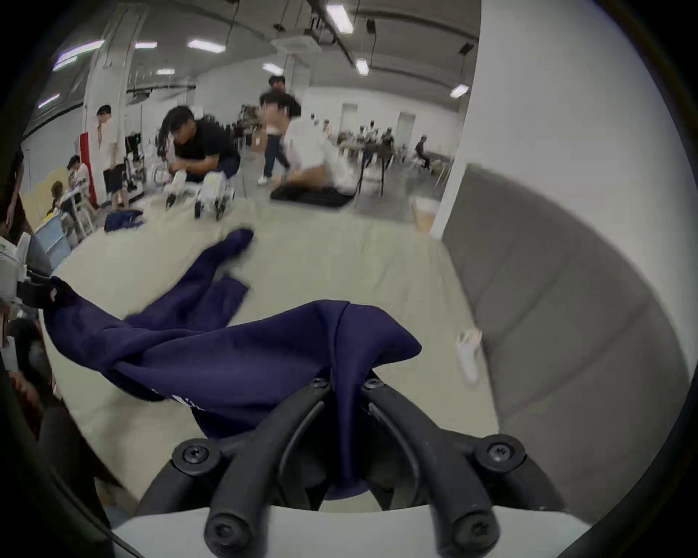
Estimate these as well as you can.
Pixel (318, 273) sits 54.0 cm from the camera.
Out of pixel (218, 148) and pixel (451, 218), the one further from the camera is pixel (218, 148).
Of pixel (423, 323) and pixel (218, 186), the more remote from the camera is pixel (218, 186).
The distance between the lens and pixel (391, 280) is 56.5 cm.
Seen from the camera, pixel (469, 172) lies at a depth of 58.9 cm.
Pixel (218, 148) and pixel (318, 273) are 142.1 cm apart.
